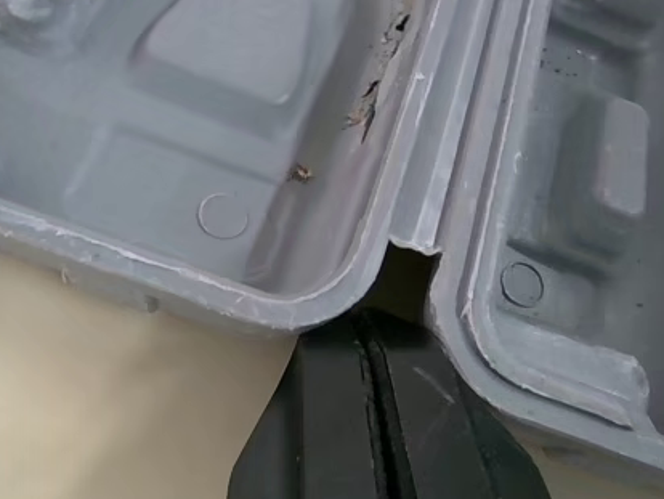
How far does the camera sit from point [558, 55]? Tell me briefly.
Approximately 13.3 cm.
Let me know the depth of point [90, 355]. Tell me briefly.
The depth is 8.9 cm.
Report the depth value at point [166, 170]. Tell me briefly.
I'd estimate 10.2 cm.
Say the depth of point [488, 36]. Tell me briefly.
I'd estimate 9.9 cm.
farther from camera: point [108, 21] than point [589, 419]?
yes
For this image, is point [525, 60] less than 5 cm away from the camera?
no
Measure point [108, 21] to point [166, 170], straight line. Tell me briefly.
That's roughly 3.1 cm.
